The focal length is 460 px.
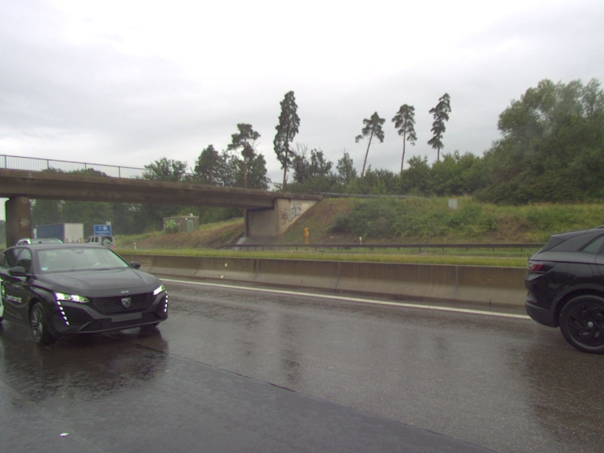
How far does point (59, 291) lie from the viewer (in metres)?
6.96

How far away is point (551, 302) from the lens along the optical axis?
567cm

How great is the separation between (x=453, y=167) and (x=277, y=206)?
33.5 metres

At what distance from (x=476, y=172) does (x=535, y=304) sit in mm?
62079

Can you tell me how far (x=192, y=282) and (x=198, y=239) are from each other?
5057 cm

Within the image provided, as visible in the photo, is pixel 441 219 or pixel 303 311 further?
pixel 441 219

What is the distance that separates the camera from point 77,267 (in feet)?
29.5

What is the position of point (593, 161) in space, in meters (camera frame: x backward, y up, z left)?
(-40.21, 5.81, -26.66)

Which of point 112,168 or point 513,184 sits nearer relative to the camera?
point 112,168

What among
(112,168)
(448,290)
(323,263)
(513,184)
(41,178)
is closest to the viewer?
(448,290)

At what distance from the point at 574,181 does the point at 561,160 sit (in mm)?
3050

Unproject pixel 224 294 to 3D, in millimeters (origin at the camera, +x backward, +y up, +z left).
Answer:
(-16215, -2338, 2687)

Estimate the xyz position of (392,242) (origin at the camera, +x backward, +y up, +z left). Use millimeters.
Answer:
(-41839, -1455, -8458)

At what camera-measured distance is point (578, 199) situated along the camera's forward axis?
130 feet

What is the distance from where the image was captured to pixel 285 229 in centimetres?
5238

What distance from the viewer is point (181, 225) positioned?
74508mm

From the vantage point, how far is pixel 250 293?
15164 millimetres

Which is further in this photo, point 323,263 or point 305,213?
point 305,213

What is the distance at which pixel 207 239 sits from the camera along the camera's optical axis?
6512 centimetres

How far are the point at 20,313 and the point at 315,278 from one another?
756 cm

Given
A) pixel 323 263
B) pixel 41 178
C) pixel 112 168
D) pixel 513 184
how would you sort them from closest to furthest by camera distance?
pixel 323 263, pixel 41 178, pixel 112 168, pixel 513 184

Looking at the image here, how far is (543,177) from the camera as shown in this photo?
4176cm

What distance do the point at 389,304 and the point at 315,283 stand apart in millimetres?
3357
